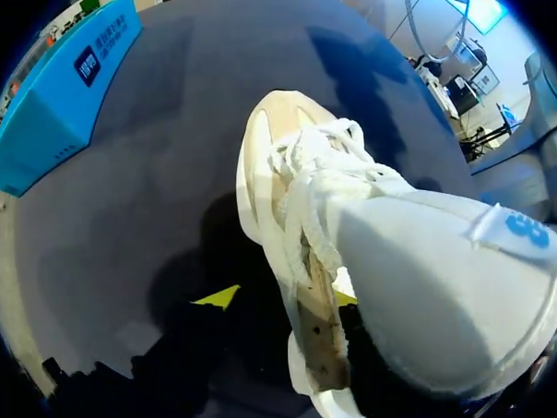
Relative to the camera, pixel 315,81 sits at a depth of 219 millimetres.
Taking depth into account, pixel 347,89 and pixel 197,249 are 270 millimetres apart.
Pixel 197,249 has a depth from the camera of 156 millimetres.
In this image, the depth of pixel 347,89 is roughly 225 millimetres.
The actual distance between pixel 310,62 and pixel 420,140 is close to 206 millimetres.
